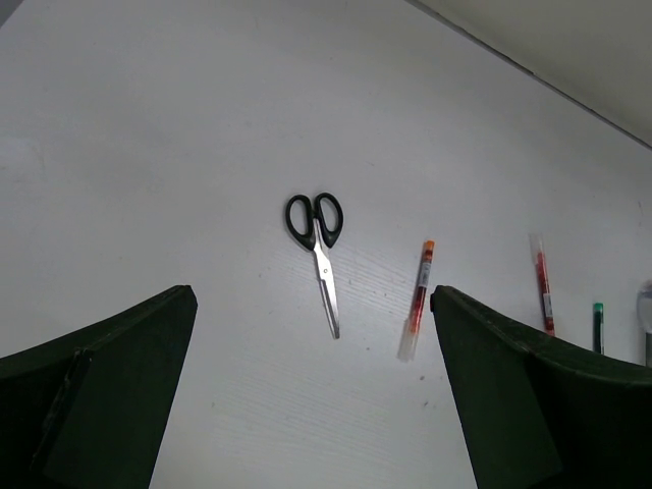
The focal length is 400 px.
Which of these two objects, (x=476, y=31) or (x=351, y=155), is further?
(x=476, y=31)

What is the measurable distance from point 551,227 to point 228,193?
43.1cm

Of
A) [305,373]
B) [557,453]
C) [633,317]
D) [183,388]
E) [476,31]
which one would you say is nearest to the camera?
[557,453]

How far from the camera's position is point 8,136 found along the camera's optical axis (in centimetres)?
36.2

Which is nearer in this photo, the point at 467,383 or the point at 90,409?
the point at 90,409

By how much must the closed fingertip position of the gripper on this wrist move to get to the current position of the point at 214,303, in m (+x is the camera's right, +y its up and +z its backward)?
(-0.104, -0.035, -0.234)

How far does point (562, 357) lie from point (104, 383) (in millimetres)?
99

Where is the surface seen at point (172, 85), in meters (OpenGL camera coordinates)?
(-0.167, 0.176, -0.422)

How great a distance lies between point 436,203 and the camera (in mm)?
492

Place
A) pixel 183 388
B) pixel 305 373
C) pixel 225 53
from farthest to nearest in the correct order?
pixel 225 53
pixel 305 373
pixel 183 388

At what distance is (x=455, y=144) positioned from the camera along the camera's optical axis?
525mm

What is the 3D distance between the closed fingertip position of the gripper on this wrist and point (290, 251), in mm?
273

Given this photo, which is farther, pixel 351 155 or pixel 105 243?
pixel 351 155

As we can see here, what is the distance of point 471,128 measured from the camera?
54.0 cm

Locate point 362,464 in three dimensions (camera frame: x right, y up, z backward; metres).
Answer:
(0.033, -0.211, -0.391)

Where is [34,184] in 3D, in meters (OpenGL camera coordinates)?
(-0.268, 0.059, -0.359)

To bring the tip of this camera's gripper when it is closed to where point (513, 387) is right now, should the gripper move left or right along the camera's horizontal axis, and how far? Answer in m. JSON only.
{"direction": "right", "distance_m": 0.047}

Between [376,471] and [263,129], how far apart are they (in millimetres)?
377

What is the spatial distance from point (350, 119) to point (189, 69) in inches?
7.46

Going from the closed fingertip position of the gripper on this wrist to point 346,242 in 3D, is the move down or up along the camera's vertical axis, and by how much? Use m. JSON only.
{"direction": "up", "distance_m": 0.024}

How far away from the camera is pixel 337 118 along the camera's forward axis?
0.476 m

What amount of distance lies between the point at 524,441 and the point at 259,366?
0.326 metres

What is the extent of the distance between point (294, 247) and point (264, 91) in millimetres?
185

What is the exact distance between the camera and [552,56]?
0.598 m

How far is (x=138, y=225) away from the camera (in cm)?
37.8

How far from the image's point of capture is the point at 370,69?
0.510 metres

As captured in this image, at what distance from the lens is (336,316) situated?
1.369 ft
